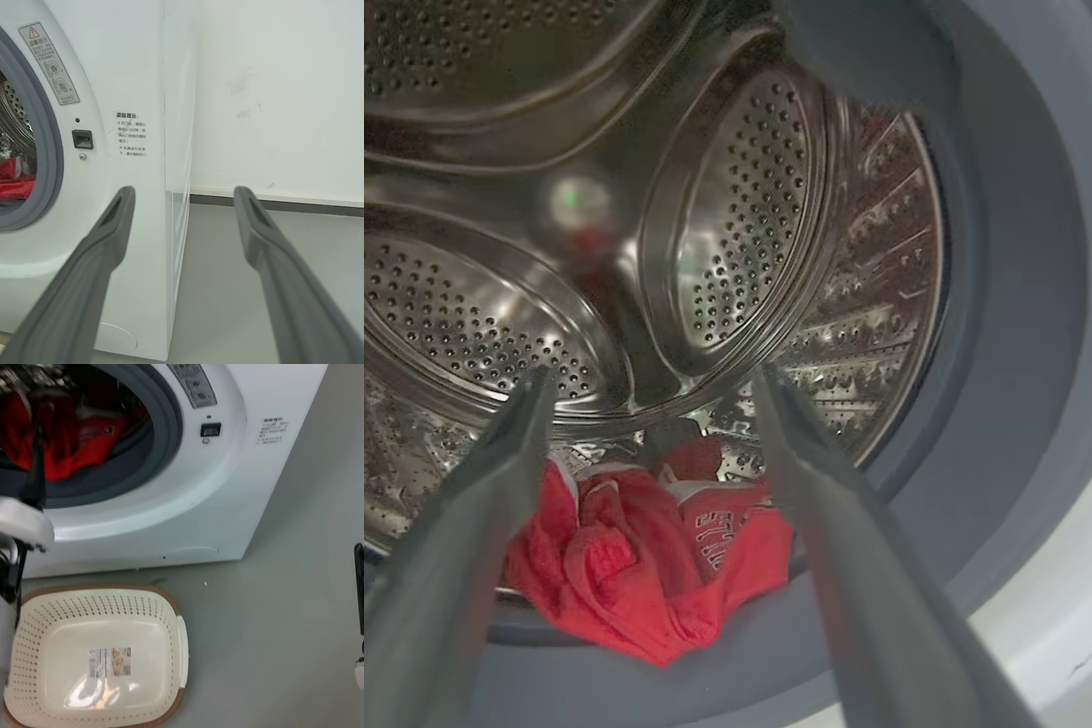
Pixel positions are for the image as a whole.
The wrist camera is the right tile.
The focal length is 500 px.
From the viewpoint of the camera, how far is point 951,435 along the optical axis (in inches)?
9.64

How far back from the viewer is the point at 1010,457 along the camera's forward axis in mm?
215

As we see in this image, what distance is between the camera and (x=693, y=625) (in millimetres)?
233

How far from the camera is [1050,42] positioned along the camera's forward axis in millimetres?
117

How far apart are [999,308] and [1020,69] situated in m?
0.102

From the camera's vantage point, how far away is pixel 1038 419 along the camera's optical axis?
0.204 m

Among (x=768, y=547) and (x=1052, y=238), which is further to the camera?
(x=768, y=547)

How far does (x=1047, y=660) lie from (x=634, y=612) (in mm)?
202

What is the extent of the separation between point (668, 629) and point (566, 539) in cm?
8.5

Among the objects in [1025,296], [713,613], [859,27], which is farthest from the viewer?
[713,613]

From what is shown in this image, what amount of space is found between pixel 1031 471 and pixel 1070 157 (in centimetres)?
11.8

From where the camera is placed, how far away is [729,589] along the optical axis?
0.801 feet

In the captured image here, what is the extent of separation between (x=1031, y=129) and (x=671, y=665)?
26.2 cm

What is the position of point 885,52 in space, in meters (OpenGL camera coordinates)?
(0.049, 0.098, -0.159)

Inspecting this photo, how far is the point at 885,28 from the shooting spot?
0.153 metres

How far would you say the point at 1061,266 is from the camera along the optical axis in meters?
0.174

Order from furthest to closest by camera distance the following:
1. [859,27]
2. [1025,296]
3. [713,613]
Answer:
[713,613] > [1025,296] > [859,27]

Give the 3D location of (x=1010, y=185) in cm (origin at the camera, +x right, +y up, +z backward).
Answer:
(9.3, 6.0, -17.5)

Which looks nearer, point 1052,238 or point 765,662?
point 1052,238

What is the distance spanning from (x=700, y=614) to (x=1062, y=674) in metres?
0.180

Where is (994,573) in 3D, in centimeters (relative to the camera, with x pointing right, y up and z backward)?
(10.6, -8.4, -21.4)

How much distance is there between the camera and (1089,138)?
13.4 centimetres

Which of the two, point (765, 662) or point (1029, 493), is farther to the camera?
point (765, 662)
